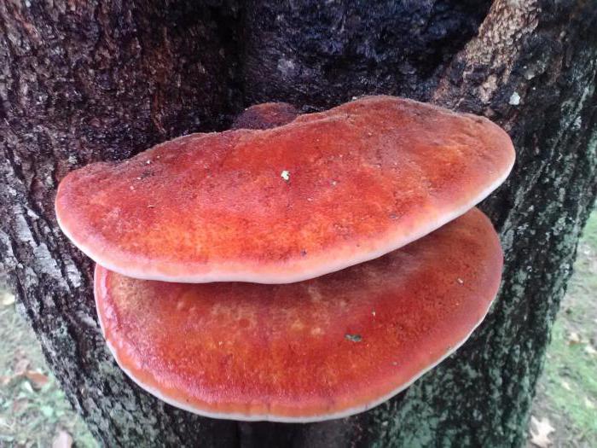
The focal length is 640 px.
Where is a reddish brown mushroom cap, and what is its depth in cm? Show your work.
Position in the image: (285, 192)
Edge pixels: (63, 229), (513, 154)
Apparent span = sqrt((513 - 63)**2 + (229 - 154)**2) = 456 px
Physical span ~ 24.1 cm
Depth = focal length * physical span / apparent span = 640 * 24.1 / 456 = 33.8 cm
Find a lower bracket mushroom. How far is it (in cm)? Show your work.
Position in the image: (304, 328)
Edge pixels: (116, 359), (495, 294)
Apparent span = sqrt((495 - 116)**2 + (359 - 294)**2) = 385 px
Physical span ~ 22.0 cm
Depth = focal length * physical span / apparent span = 640 * 22.0 / 385 = 36.6 cm
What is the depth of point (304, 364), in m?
0.354
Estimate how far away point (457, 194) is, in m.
0.335
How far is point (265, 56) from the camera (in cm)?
46.6
